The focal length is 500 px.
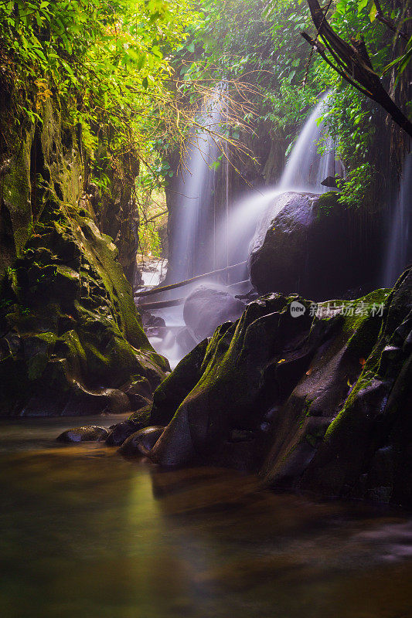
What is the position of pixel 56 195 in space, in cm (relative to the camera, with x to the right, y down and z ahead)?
(-278, -210, 923)

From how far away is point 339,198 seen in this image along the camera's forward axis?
10.9 metres

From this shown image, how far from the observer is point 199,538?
9.10 feet

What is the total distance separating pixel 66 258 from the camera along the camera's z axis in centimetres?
866

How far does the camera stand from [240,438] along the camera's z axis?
4.46m

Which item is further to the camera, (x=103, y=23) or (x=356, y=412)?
(x=103, y=23)

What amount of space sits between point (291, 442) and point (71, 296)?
18.5ft

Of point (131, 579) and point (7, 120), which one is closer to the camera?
point (131, 579)

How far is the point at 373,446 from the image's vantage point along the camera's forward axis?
11.0ft

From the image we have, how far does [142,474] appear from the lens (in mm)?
4234

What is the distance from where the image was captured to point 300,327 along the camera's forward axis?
4.77 meters

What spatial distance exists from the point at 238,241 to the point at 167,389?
14.6 m

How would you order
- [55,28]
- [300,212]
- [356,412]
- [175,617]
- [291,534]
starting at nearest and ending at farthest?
[175,617]
[291,534]
[356,412]
[55,28]
[300,212]

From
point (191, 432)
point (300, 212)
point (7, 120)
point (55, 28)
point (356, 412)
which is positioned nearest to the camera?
point (356, 412)

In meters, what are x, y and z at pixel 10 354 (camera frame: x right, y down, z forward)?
(-2.99, 0.69, 7.62)

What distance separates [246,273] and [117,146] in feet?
24.7

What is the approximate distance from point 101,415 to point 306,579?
5868 mm

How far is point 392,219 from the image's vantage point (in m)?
10.8

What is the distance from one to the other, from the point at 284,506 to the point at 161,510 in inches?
32.2

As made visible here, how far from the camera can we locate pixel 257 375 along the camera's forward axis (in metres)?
4.44

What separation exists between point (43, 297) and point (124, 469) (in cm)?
471

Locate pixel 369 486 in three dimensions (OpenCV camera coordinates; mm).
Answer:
(1095, 1185, 3326)

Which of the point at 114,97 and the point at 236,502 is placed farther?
the point at 114,97
